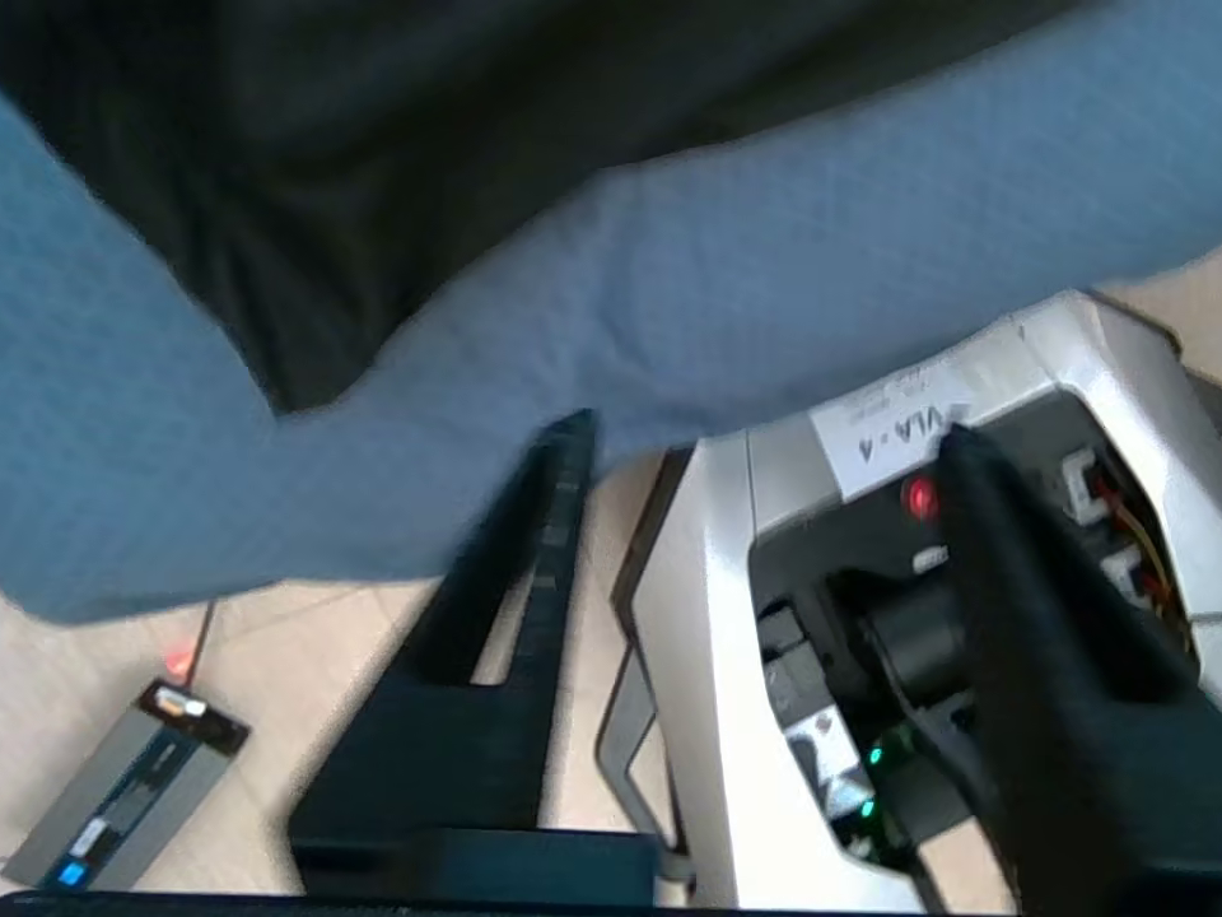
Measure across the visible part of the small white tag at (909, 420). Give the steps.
Real size ≈ 10.8 cm
Edges: (826, 455), (972, 394)
Apparent size = sqrt((972 - 826)^2 + (455 - 394)^2) = 158 px
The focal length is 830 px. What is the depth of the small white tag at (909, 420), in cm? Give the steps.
Depth = focal length * real size / apparent size = 830 * 10.8 / 158 = 56.7 cm
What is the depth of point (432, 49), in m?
0.148
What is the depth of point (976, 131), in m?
0.198
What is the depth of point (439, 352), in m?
0.198
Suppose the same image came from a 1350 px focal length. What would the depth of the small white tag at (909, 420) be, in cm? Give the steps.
Depth = focal length * real size / apparent size = 1350 * 10.8 / 158 = 92.3 cm
